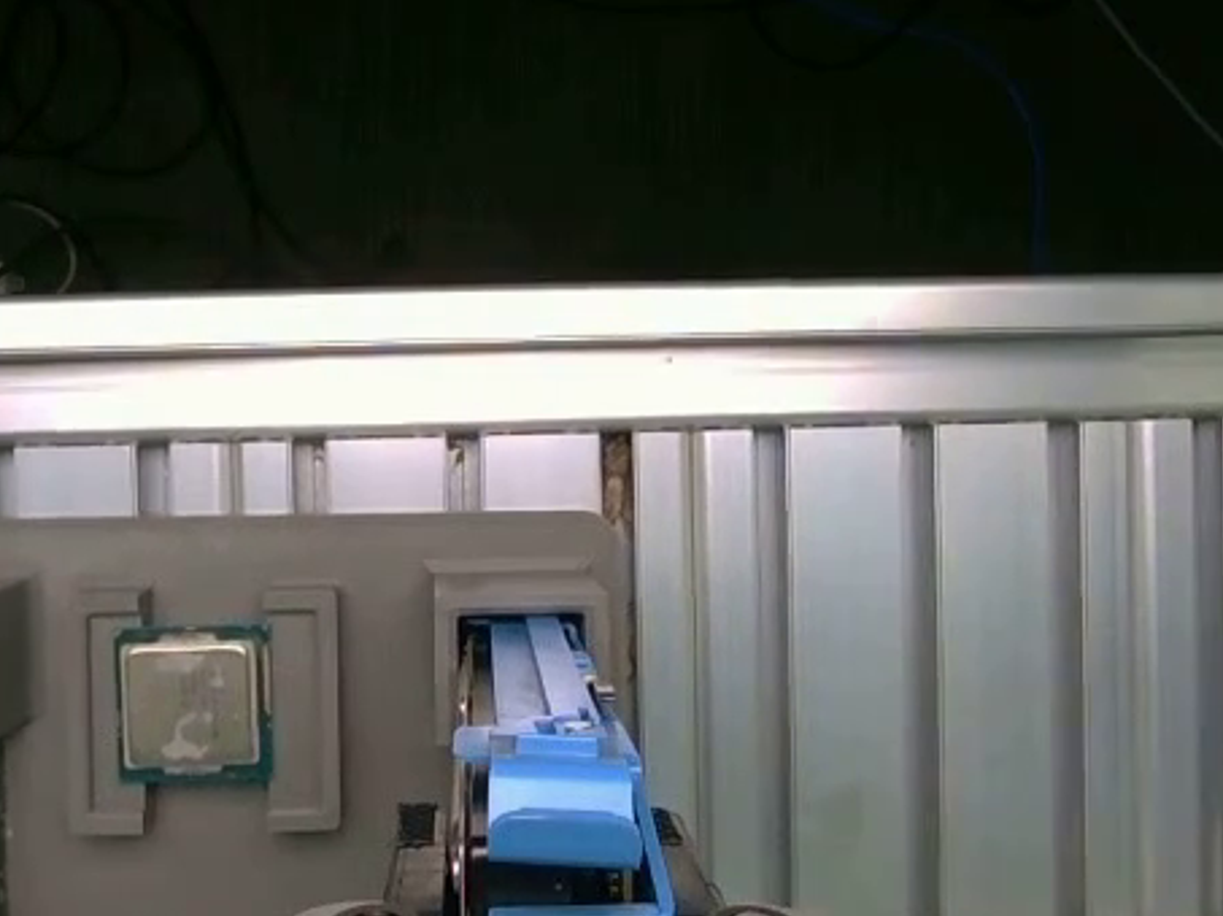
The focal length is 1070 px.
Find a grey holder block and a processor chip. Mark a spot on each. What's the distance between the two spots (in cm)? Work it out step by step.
Grey holder block: pixel (306, 803), depth ~ 25.9 cm
Processor chip: pixel (193, 701), depth ~ 25.4 cm
Gap in the image plane ~ 3.7 cm
Depth gap = 25.9 - 25.4 = 0.5 cm
Total distance = sqrt(gap in the image plane**2 + depth gap**2) = sqrt(3.7**2 + 0.5**2) = 3.7 cm
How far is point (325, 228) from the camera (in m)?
1.092
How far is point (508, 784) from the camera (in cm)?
13.5
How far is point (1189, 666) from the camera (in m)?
0.285
